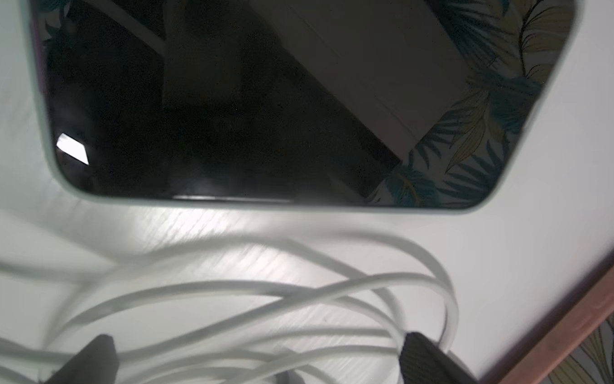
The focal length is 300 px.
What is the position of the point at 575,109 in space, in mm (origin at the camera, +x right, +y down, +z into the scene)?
(98, -30, 130)

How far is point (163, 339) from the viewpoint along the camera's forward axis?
122 mm

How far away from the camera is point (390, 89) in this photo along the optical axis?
9.8 centimetres

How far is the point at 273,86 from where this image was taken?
0.280 ft

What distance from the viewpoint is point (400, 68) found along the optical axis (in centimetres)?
9.6

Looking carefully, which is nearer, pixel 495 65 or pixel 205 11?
pixel 205 11

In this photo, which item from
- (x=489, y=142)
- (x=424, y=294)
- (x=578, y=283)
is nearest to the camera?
(x=489, y=142)

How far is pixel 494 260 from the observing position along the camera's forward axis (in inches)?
6.21

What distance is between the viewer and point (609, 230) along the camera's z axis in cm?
17.1

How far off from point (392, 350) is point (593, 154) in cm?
11.7

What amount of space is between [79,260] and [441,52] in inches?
5.23

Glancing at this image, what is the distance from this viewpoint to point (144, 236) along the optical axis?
97 mm

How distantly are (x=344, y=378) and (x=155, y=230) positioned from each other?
125 mm

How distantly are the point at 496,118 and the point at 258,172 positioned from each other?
85 mm

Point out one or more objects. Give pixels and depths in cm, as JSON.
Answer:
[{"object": "pale-cased phone", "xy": [293, 57], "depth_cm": 8.4}]

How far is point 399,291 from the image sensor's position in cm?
14.8

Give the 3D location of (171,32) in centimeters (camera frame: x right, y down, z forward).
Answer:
(-3.5, -3.8, 7.1)
